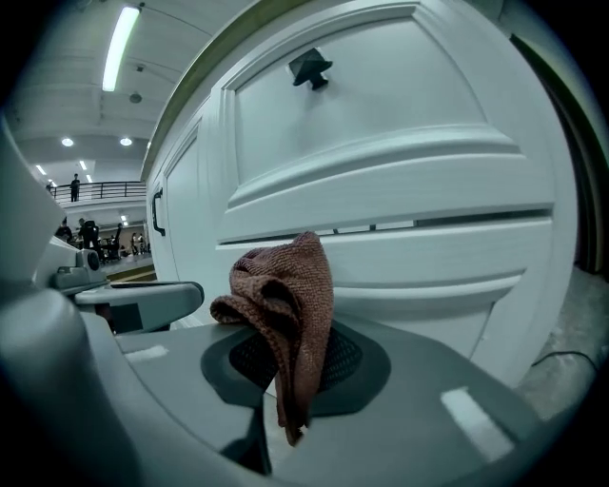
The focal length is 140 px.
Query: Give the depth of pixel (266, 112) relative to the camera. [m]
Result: 0.100 m, roughly.
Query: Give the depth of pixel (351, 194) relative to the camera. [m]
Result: 0.076 m, roughly.
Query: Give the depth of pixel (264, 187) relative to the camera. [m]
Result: 0.105 m, roughly.
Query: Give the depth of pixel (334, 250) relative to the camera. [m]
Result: 0.086 m, roughly.
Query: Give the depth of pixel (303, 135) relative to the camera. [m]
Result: 0.089 m, roughly.
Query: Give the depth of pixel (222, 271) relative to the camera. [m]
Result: 0.152 m, roughly.
